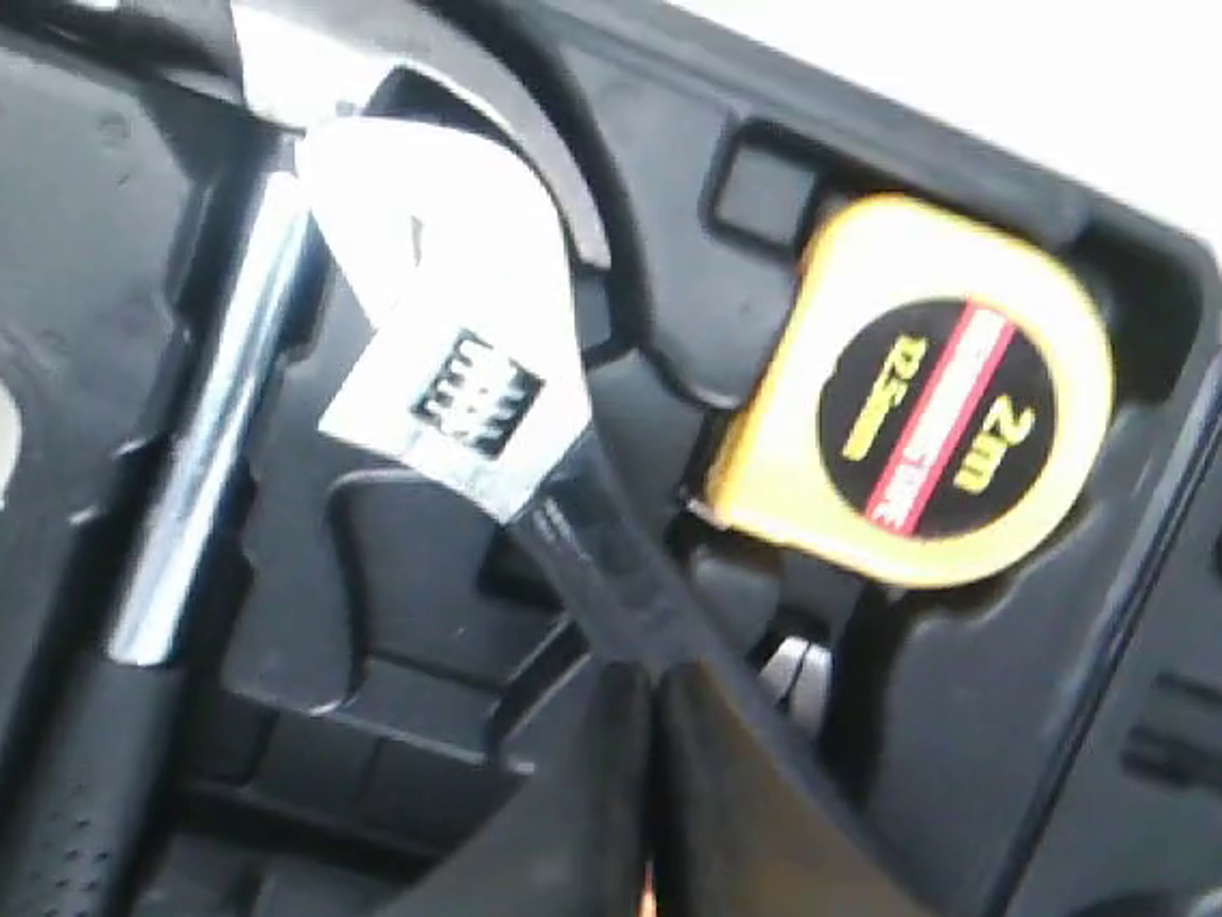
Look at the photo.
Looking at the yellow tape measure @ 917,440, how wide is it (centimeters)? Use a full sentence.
To grasp the yellow tape measure @ 917,440, the gripper must open about 6.0 cm.

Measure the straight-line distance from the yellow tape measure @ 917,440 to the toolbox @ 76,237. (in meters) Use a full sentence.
As the crow flies, the yellow tape measure @ 917,440 to the toolbox @ 76,237 is 0.139 m.

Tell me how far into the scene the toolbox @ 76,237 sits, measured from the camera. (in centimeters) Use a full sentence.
The toolbox @ 76,237 lies at roughly 16.4 cm from the camera.

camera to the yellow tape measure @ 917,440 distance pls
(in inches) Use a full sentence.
The distance between the lens and the yellow tape measure @ 917,440 is 7.2 in.

